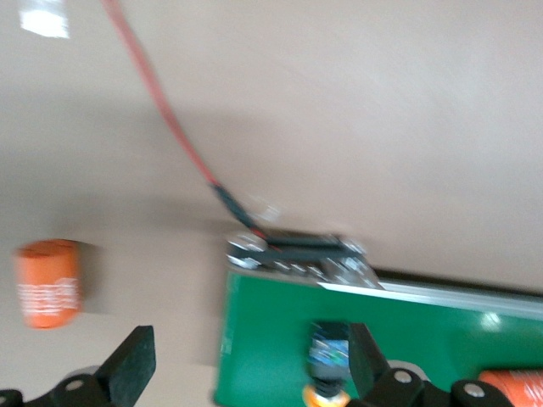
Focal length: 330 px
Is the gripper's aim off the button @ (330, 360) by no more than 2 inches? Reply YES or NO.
NO.
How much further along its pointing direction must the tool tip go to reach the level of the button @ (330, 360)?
Around 5.0 inches.
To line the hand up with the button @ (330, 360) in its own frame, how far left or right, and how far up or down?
Right by 2.4 inches; down by 3.5 inches.
